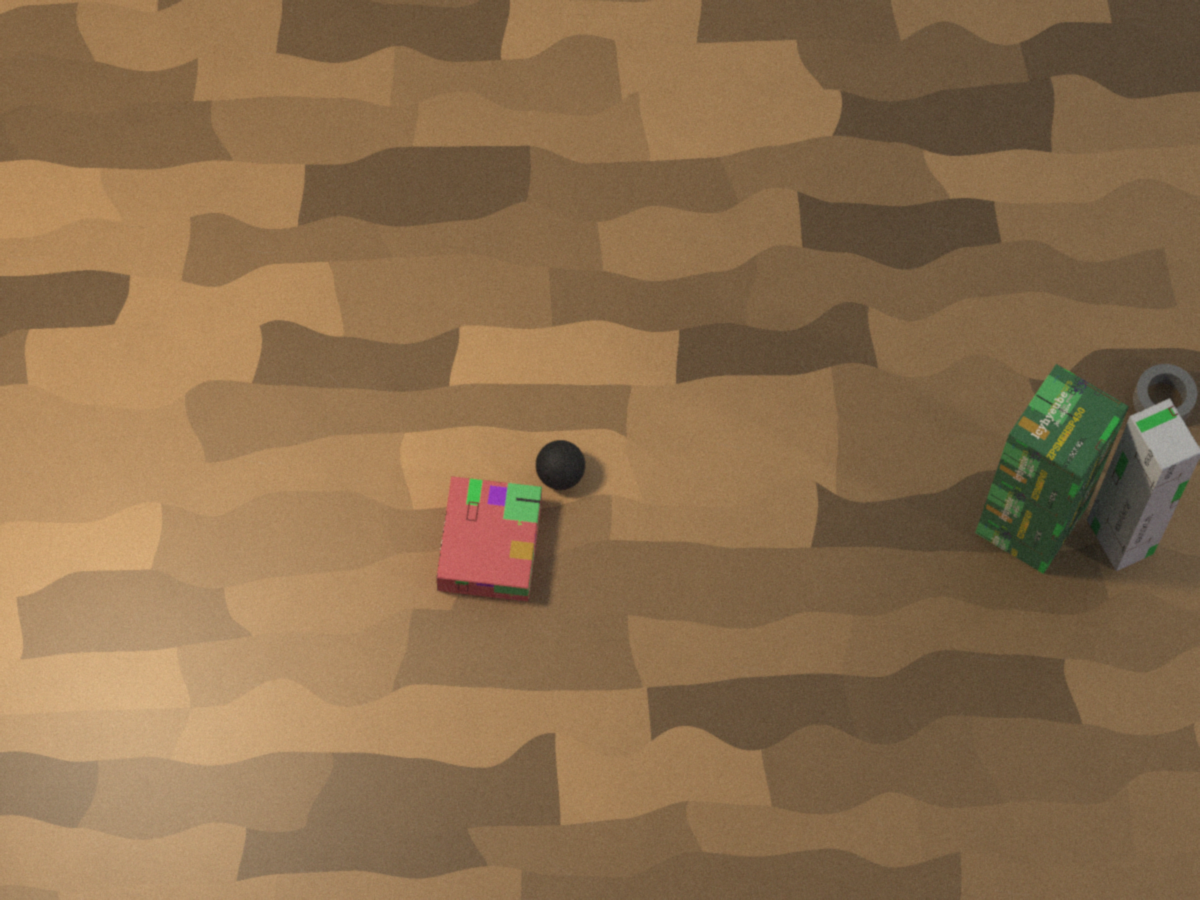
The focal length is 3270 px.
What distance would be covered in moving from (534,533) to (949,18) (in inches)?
23.62

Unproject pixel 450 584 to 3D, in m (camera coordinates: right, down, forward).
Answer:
(-0.116, 0.105, 2.546)

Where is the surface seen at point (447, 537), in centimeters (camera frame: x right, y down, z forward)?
(-11.9, 6.8, 254.9)

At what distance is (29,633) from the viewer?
254.1 centimetres

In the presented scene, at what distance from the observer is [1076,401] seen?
7.960 feet

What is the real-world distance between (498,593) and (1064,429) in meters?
0.461

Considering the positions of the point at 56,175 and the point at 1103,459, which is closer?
the point at 1103,459

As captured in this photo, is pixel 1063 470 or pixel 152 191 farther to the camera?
pixel 152 191

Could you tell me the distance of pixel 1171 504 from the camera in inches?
97.92

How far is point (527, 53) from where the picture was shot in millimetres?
2759

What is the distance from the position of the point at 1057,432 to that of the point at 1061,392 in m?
0.033

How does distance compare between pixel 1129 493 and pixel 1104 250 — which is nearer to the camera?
pixel 1129 493

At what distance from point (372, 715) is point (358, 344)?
0.317 m

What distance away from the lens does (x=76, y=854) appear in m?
2.471

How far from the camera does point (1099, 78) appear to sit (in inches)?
108.73

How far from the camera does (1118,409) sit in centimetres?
242.4

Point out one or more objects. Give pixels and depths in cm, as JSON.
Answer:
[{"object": "ball", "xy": [560, 465], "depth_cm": 256.7}]

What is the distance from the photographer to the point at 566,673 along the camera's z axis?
2.538 metres
